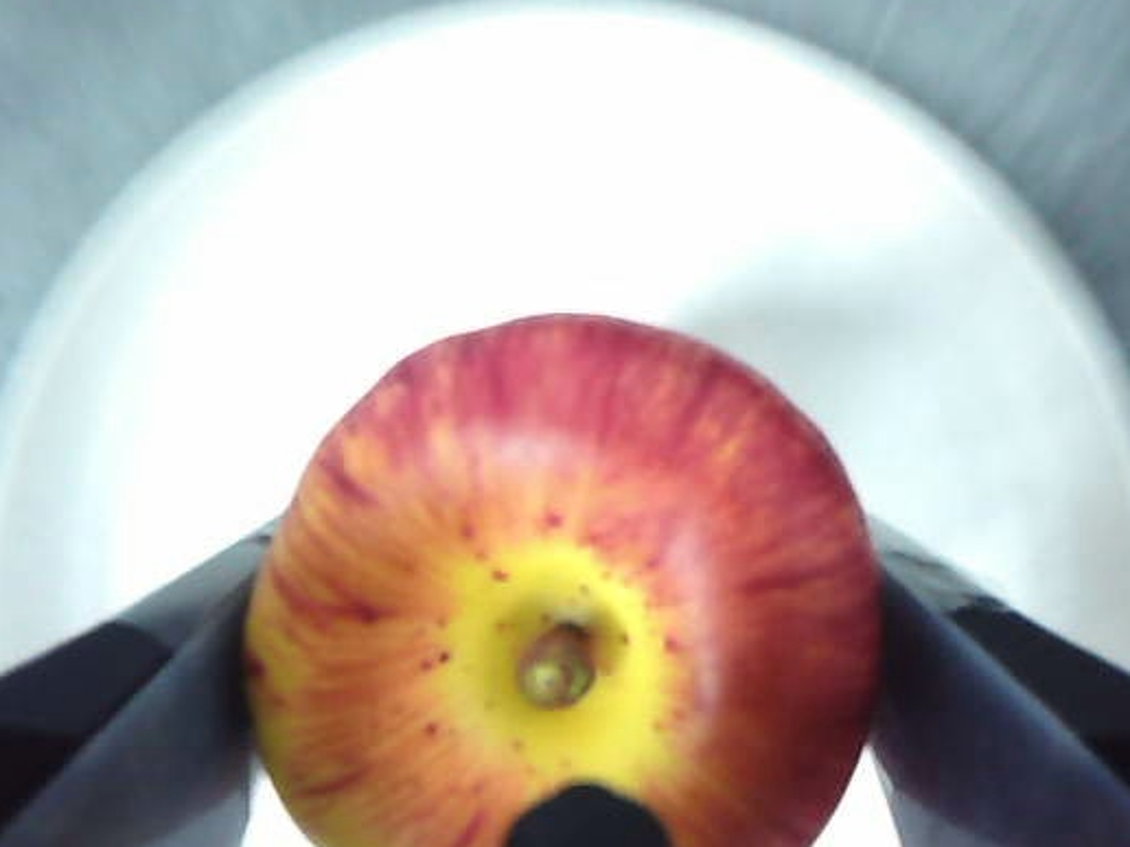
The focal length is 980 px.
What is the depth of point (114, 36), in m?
0.229
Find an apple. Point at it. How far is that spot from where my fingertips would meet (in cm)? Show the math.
Where the fingertips would meet: at (570, 531), depth ≈ 13.4 cm
Apple: at (570, 557), depth ≈ 9.1 cm
Ahead = object depth - fingertip depth = 9.1 - 13.4 = -4.3 cm
Right of the fingertips ≈ 0.0 cm
Down from the fingertips ≈ -0.6 cm
Distance = √(ahead² + right² + down²) = √((-4.3)² + 0.0² + (-0.6)²) = 4.3 cm
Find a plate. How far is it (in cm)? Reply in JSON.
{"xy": [463, 167], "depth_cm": 19.1}
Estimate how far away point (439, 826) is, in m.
0.090
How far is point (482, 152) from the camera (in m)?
0.189
